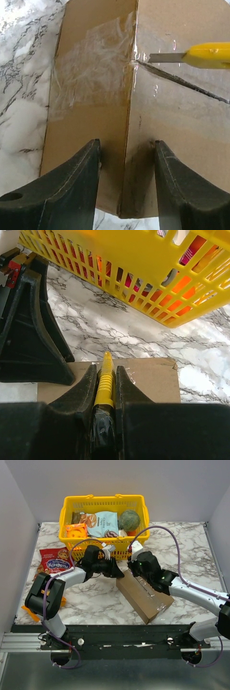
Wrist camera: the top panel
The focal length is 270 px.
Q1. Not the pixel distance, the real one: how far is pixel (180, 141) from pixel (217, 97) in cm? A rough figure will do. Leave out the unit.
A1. 5

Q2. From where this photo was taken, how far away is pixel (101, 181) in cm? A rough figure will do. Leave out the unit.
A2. 15

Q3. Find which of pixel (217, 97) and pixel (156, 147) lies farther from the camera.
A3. pixel (217, 97)

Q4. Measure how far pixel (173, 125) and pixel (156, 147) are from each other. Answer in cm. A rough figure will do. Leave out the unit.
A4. 4

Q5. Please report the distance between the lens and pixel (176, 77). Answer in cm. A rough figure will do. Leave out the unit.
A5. 16

